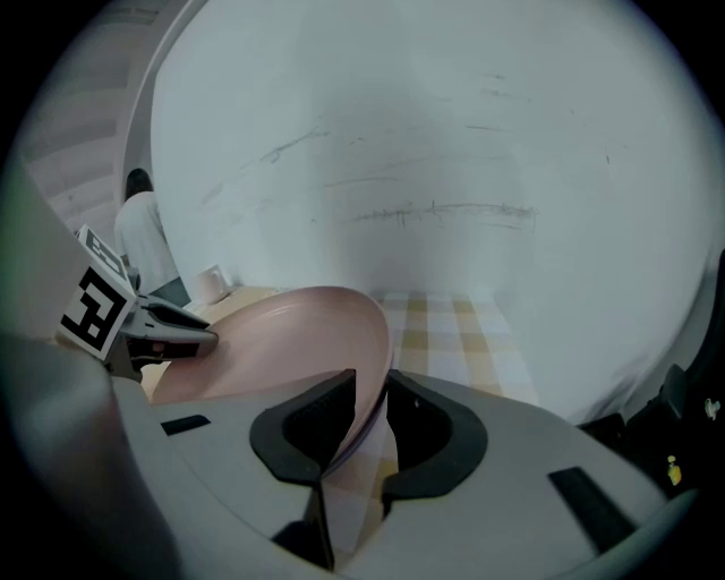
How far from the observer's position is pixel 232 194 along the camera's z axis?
12.45 inches

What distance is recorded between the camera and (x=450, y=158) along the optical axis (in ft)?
0.611

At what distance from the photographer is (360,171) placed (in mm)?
229

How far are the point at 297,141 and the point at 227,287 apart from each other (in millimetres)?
406

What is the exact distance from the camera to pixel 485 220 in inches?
8.20

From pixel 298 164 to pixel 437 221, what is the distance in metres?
0.254

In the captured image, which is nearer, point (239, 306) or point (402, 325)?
point (402, 325)

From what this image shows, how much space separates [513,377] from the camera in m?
0.127

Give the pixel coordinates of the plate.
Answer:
[283,340]

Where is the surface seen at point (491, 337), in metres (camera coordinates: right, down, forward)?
(0.148, 0.059, 0.180)

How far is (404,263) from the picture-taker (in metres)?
0.276

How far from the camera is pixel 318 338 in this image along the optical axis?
0.178 meters

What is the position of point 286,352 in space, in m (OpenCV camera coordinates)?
(-0.096, 0.074, 0.179)

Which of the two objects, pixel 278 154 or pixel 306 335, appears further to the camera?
pixel 278 154

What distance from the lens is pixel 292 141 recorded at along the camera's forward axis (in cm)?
22.9

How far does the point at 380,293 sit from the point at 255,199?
13.12 inches

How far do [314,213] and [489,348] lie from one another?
0.332 m

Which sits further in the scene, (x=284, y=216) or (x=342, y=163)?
(x=284, y=216)
